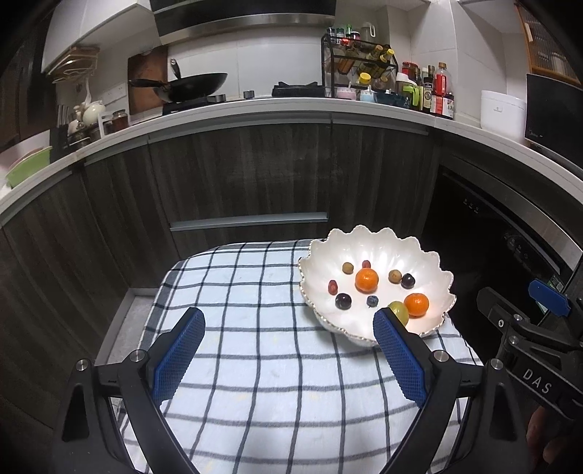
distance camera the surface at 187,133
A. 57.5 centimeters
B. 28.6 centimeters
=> A
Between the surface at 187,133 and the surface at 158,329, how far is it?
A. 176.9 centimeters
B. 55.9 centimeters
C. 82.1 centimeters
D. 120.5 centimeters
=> B
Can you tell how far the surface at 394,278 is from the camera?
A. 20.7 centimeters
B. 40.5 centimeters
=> B
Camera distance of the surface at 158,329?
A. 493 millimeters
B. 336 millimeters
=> B
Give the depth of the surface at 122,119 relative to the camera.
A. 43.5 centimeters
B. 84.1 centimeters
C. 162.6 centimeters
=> B
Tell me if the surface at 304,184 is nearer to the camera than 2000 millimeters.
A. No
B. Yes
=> B
